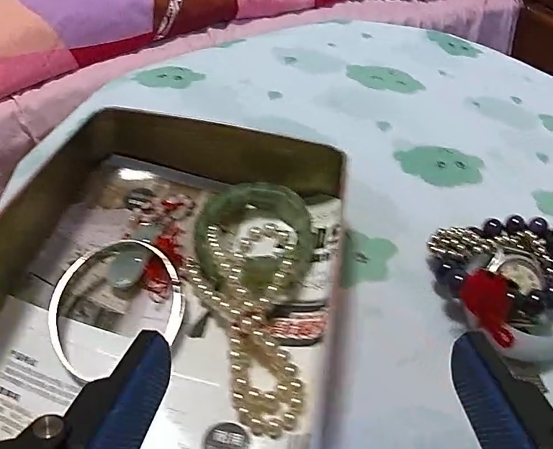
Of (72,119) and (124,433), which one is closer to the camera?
(124,433)

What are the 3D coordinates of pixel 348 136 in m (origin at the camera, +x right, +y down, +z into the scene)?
(0.052, -0.064, 0.315)

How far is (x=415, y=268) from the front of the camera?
0.232 metres

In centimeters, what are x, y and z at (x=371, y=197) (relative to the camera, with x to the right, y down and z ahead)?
(5.9, -1.7, 27.1)

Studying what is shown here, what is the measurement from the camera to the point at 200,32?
80.5 cm

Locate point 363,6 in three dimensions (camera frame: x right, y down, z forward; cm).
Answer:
(20.9, -54.1, 98.7)

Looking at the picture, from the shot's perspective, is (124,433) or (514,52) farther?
(514,52)

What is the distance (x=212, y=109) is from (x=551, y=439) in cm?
31.1

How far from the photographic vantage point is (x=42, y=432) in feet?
0.234

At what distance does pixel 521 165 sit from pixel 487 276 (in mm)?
170

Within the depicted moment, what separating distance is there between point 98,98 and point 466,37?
1171 millimetres

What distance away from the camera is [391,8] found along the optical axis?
100.9 centimetres

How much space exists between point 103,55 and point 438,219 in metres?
0.671

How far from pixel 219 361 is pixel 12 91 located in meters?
0.670

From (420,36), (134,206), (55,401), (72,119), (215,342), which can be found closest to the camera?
(55,401)

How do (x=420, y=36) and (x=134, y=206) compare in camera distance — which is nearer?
(x=134, y=206)

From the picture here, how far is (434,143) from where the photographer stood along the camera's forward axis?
0.312 m

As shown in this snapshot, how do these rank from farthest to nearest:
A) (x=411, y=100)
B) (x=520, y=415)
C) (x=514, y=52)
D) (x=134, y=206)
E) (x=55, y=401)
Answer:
(x=514, y=52) → (x=411, y=100) → (x=134, y=206) → (x=55, y=401) → (x=520, y=415)

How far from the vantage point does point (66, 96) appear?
2.157 ft

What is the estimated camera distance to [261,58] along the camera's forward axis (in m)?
0.389

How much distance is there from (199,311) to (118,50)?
671 millimetres

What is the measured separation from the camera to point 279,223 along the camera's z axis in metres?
0.247

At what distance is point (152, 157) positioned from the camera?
264 mm
